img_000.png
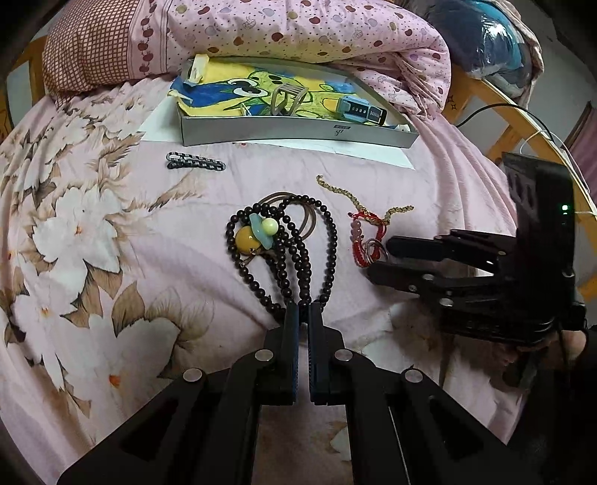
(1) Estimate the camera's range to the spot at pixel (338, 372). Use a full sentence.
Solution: From the lens, the spot at pixel (338, 372) is about 73 millimeters away.
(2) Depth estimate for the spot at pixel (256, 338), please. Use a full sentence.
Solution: The image puts the spot at pixel (256, 338) at a depth of 121 millimeters.
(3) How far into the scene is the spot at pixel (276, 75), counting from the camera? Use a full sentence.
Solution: Along the camera's viewing axis, the spot at pixel (276, 75) is 341 millimeters out.
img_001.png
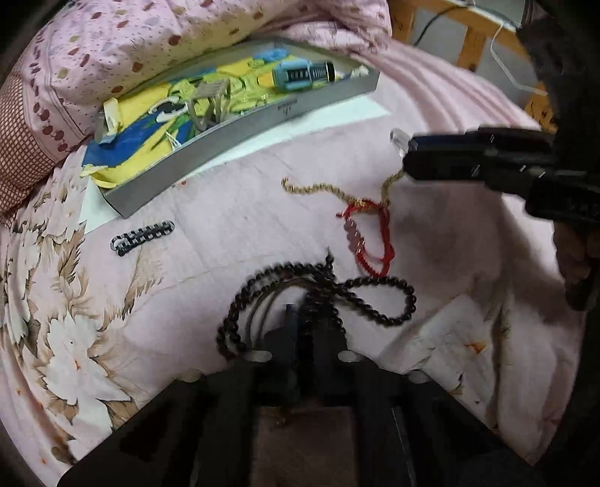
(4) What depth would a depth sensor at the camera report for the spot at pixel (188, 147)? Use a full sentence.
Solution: The z-distance from the camera to the spot at pixel (188, 147) is 155 millimeters.
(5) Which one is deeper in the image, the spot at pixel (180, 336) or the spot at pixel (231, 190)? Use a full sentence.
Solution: Out of the spot at pixel (231, 190) and the spot at pixel (180, 336), the one further from the camera is the spot at pixel (231, 190).
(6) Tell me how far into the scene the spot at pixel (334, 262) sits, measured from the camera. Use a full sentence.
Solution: The camera depth at the spot at pixel (334, 262) is 142 millimeters.
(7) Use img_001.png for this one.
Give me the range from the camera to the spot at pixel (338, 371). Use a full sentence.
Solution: Judging by eye, the spot at pixel (338, 371) is 75 millimeters from the camera.
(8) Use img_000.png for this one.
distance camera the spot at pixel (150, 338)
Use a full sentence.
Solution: The image puts the spot at pixel (150, 338) at a depth of 102 millimeters.
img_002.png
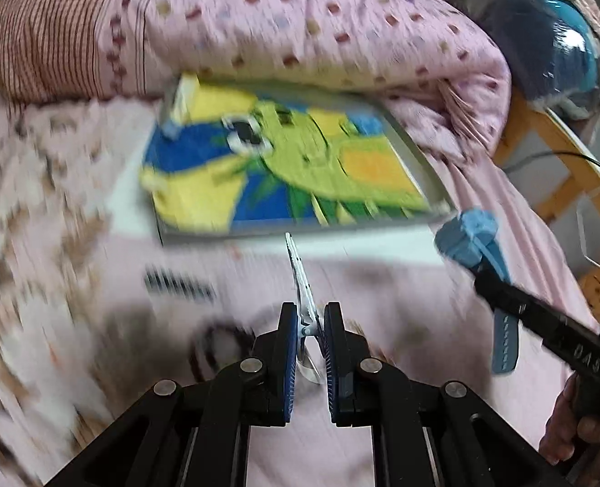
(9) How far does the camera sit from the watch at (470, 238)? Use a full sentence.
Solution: The distance from the camera to the watch at (470, 238) is 146 millimeters.
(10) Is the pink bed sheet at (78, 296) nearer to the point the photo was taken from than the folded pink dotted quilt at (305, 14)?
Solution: Yes
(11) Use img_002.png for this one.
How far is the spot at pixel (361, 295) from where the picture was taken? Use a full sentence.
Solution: From the lens, the spot at pixel (361, 295) is about 253 millimeters away.
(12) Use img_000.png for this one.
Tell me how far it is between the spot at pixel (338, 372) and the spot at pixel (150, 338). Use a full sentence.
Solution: The spot at pixel (338, 372) and the spot at pixel (150, 338) are 102 millimeters apart.
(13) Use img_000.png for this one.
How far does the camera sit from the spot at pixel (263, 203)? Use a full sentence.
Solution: From where the picture was taken, the spot at pixel (263, 203) is about 168 millimeters away.
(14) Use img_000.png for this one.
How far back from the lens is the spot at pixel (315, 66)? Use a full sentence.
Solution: The distance from the camera to the spot at pixel (315, 66) is 358 millimeters.
